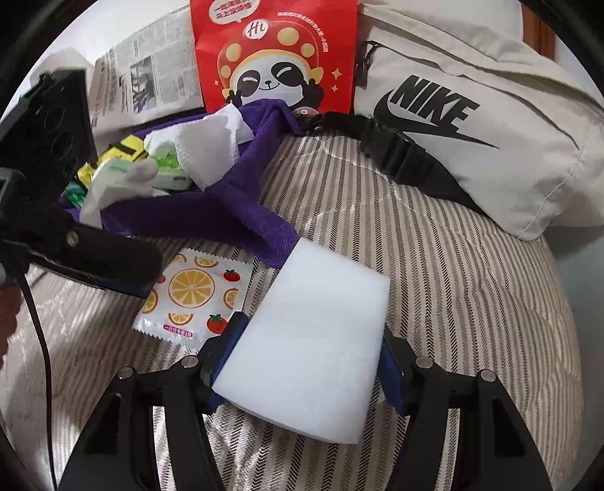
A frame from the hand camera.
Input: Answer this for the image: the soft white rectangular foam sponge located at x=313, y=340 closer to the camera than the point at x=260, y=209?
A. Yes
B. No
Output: A.
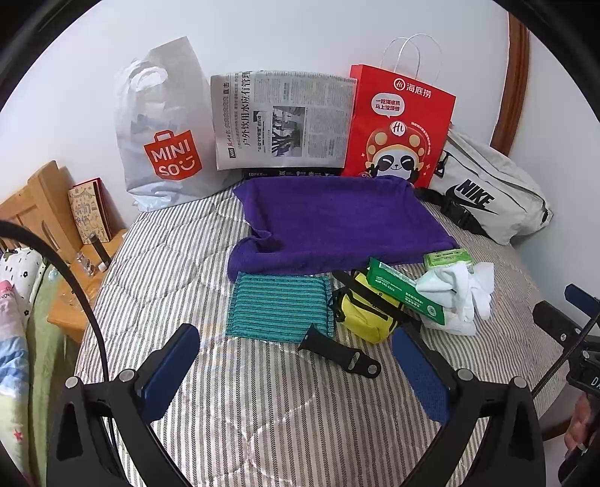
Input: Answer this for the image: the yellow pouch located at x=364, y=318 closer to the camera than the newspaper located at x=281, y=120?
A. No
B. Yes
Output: B.
